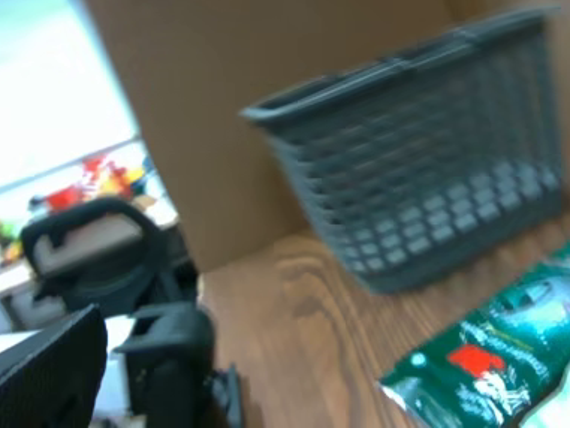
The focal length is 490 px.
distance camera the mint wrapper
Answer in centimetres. About 42.1 centimetres
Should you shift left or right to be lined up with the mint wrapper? Right
